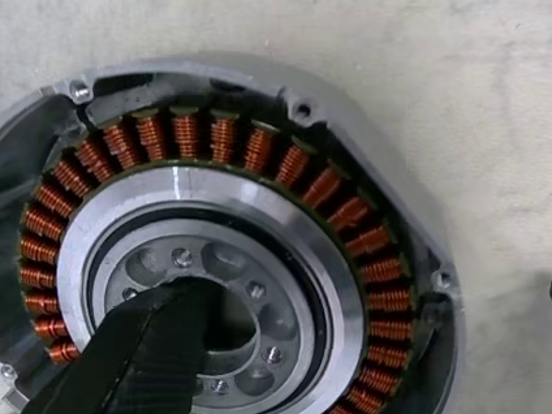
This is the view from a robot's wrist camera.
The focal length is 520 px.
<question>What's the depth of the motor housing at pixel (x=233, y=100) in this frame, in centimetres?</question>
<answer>I'd estimate 8 cm.</answer>
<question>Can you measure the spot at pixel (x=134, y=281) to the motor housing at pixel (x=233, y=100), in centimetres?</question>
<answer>About 4 cm, straight-line.</answer>
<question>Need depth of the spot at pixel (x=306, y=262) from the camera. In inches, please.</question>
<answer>Looks like 3 in.</answer>
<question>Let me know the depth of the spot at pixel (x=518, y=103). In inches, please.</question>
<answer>Maybe 3 in.</answer>
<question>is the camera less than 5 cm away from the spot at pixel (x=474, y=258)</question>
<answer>no</answer>
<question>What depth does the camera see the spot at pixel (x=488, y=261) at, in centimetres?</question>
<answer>I'd estimate 9 cm.</answer>
